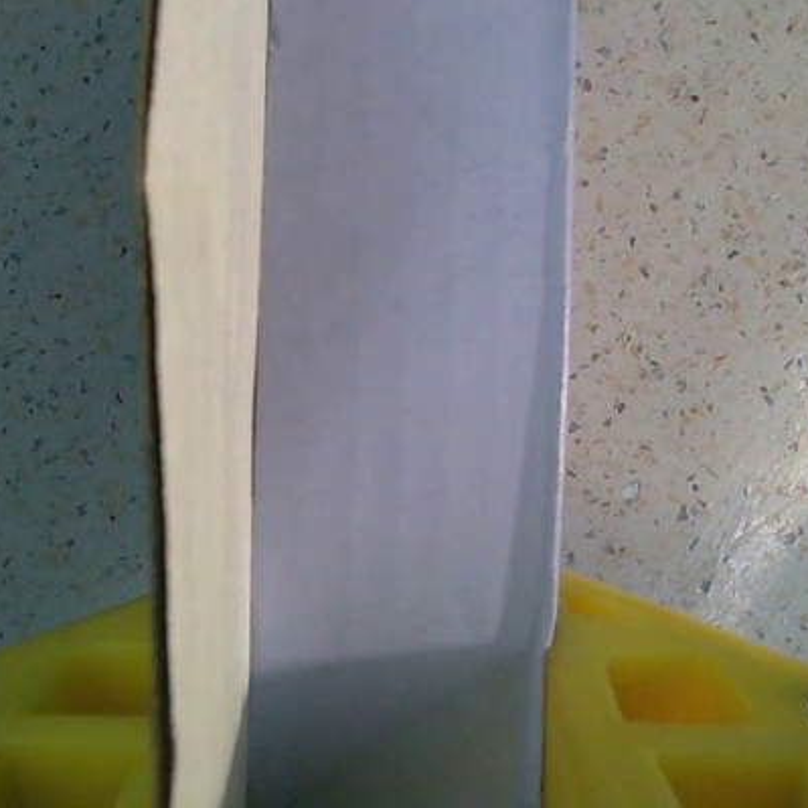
how do i move the hand so it points straight at the paper box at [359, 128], left/right and up/down
Use cm. Return JSON. Use signs: + is left and down. Answer: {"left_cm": 0.3, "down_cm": -5.7}
Estimate depth: the paper box. Use cm. Return JSON. Answer: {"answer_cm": 6.8}
